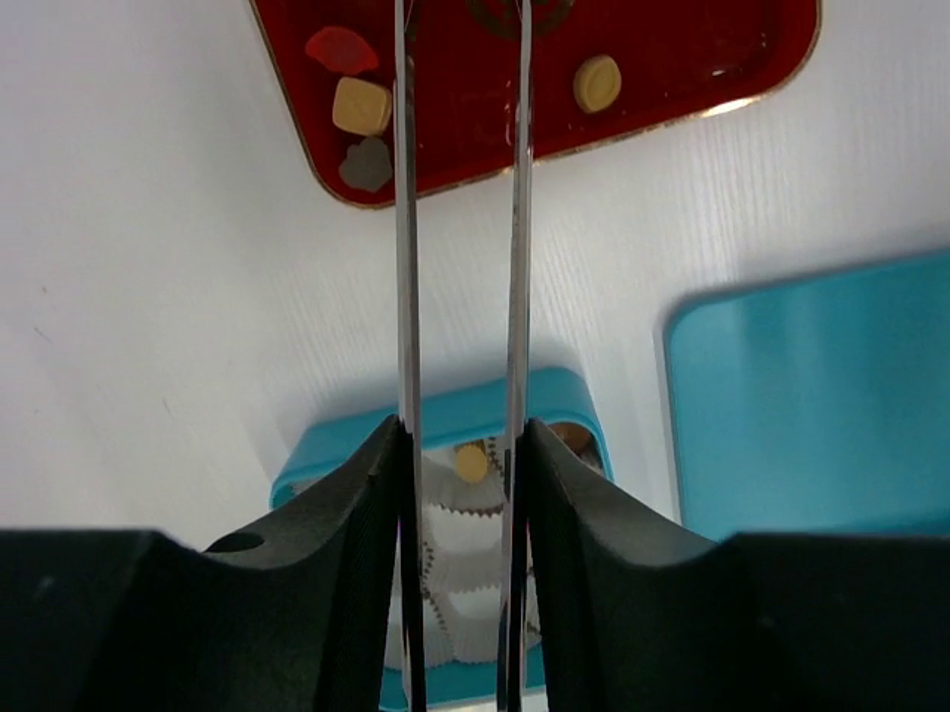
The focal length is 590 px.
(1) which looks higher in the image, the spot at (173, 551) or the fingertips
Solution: the fingertips
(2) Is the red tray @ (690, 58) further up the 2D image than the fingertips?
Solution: yes
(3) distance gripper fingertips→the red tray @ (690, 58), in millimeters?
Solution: 229 mm
